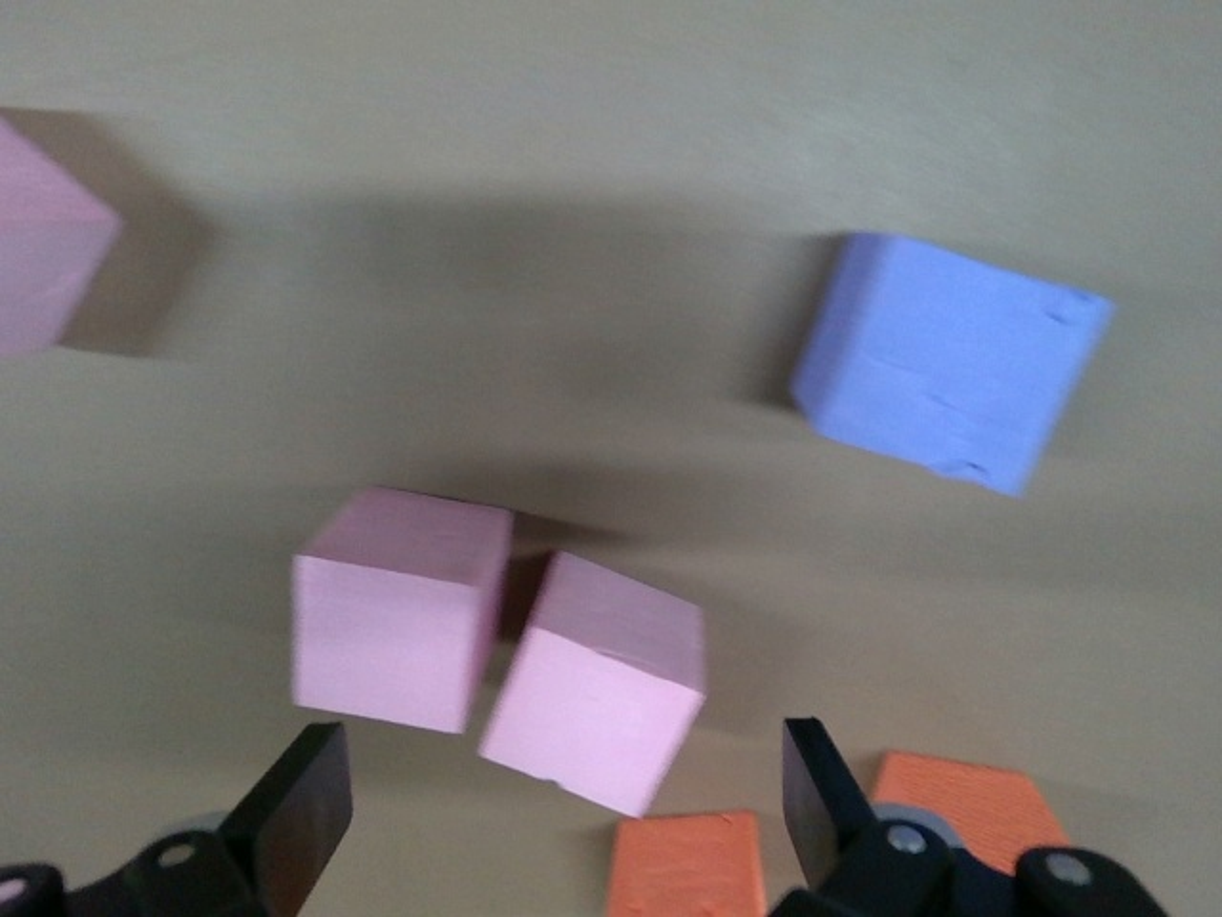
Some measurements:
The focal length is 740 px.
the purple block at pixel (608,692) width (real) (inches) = 2.5
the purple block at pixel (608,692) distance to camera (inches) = 9.8
